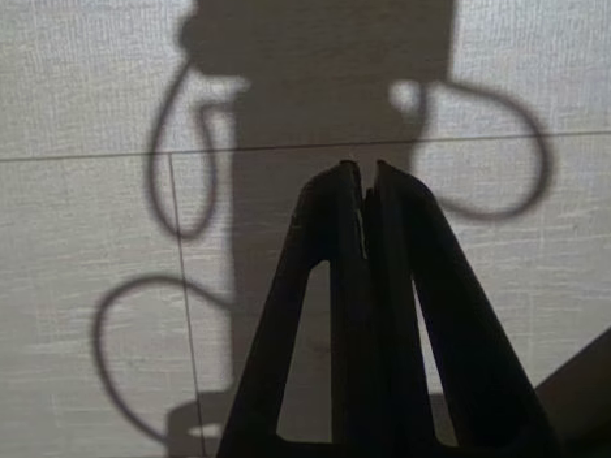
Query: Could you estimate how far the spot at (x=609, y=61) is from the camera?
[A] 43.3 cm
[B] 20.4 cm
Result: A
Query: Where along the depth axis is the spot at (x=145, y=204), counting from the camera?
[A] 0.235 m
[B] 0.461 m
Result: B
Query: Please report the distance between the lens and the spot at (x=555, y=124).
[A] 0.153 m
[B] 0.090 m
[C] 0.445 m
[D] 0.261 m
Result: C
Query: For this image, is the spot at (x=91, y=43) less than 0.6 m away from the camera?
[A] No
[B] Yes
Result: B
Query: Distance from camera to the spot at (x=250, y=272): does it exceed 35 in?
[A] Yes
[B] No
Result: B
